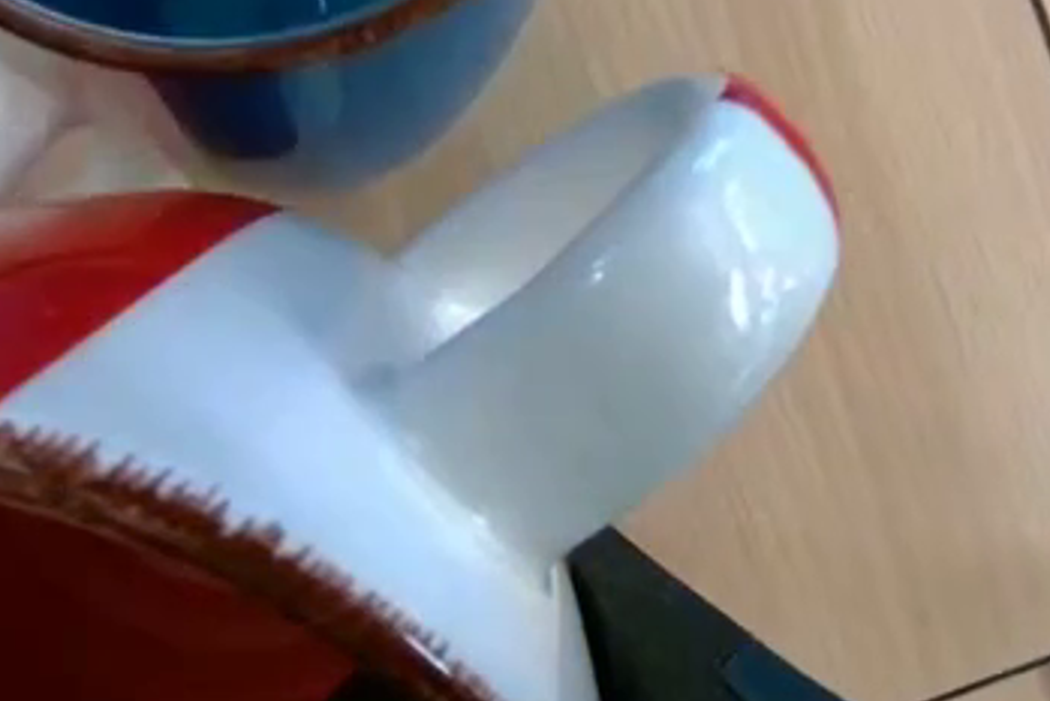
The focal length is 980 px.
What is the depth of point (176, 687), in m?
0.12
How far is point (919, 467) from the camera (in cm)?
20.0
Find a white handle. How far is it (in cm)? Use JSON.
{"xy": [627, 266], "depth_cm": 7.6}
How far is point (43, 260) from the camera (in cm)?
7.7
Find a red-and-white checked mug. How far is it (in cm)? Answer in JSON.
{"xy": [133, 467], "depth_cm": 6.0}
